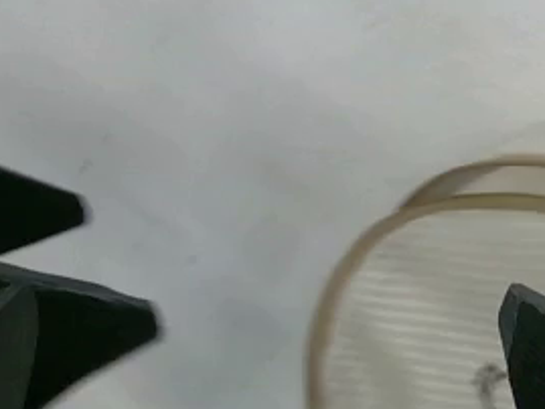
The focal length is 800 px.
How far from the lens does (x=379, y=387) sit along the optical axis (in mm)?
289

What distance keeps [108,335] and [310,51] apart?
7.78 inches

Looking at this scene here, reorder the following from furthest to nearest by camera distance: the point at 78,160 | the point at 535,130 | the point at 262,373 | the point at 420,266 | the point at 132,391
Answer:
the point at 78,160 → the point at 132,391 → the point at 262,373 → the point at 535,130 → the point at 420,266

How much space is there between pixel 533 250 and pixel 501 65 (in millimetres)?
98

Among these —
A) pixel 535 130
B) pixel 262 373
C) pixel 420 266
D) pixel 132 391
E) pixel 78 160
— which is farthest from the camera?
pixel 78 160

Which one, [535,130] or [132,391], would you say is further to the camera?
[132,391]

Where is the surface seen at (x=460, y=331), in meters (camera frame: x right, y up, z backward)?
(0.065, -0.043, -0.276)

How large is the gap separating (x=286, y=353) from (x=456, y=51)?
15.6 cm

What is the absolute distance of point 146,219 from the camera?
422 millimetres

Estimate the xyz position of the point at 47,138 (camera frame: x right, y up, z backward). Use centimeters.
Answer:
(-13.3, 3.9, -46.9)

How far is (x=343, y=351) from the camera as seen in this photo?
11.60 inches

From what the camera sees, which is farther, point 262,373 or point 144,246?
point 144,246

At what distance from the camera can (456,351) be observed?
276 mm

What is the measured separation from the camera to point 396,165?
1.151 feet

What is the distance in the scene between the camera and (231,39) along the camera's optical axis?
40.4 cm

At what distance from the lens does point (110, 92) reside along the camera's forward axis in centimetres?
44.5

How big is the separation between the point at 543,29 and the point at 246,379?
20.6 cm

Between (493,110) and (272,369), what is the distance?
154mm

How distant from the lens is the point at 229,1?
1.334 feet

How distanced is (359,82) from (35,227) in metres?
0.157

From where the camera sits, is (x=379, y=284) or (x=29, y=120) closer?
(x=379, y=284)

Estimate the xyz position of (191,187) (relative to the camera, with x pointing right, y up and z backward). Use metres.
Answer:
(-0.042, 0.009, -0.409)

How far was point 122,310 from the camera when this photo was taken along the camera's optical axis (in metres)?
0.227
